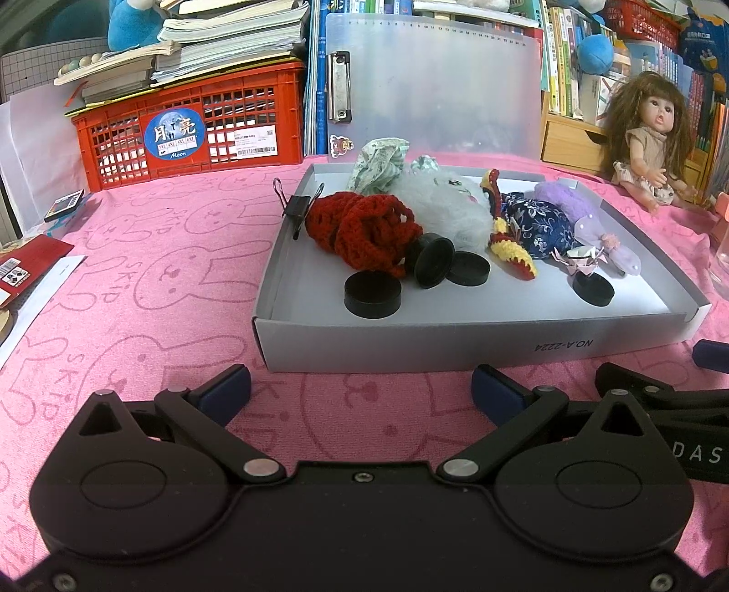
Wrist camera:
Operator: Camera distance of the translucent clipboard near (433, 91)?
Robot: around 41.3 centimeters
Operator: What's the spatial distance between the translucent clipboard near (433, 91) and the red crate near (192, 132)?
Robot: around 34.6 centimeters
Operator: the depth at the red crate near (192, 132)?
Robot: around 40.4 centimeters
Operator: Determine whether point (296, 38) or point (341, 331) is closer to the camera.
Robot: point (341, 331)
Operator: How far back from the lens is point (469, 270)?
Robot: around 21.2 centimeters
